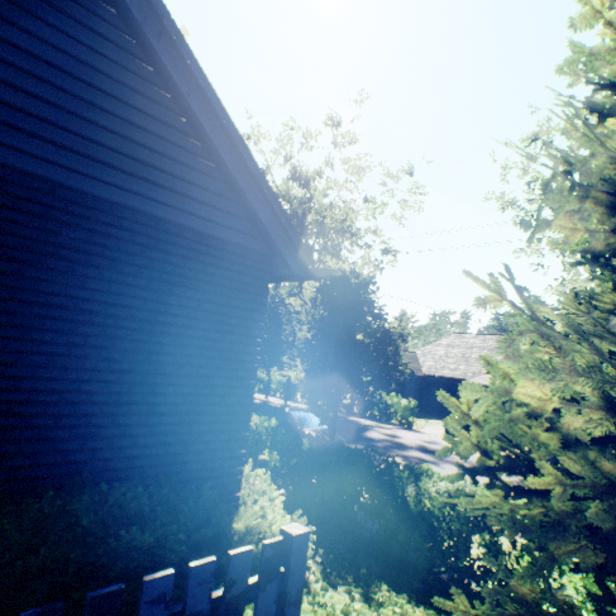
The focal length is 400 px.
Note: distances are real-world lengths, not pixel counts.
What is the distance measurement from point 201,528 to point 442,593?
4.73 m

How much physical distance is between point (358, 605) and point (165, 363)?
12.7 ft

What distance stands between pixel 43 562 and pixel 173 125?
451cm

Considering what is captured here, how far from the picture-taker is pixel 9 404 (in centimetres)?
381

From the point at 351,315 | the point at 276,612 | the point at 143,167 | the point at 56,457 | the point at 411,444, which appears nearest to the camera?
the point at 276,612

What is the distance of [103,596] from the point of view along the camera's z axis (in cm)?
155

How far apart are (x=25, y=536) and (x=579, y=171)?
553 centimetres

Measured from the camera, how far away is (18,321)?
3.86 metres

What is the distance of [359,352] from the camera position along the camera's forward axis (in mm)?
12100

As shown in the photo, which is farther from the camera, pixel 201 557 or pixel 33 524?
pixel 201 557

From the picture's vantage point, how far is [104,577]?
3.77m

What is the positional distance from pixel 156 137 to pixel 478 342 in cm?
3698

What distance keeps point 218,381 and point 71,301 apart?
1930 millimetres

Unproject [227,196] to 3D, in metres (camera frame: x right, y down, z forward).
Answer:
(-1.04, -1.45, 5.38)

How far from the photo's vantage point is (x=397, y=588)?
19.2 ft

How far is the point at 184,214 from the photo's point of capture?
4.98 metres

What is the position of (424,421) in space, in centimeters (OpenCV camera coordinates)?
(863, 841, 2919)

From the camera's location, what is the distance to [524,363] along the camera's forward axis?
8.27ft

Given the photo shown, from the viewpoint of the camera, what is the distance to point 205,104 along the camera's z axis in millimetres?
4596

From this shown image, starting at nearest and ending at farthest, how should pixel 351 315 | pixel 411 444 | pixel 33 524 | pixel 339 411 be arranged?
pixel 33 524
pixel 351 315
pixel 411 444
pixel 339 411

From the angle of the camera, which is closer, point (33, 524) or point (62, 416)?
point (33, 524)

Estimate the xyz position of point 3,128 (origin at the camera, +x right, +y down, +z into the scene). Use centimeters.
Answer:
(-272, -160, 381)

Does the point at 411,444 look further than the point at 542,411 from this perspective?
Yes
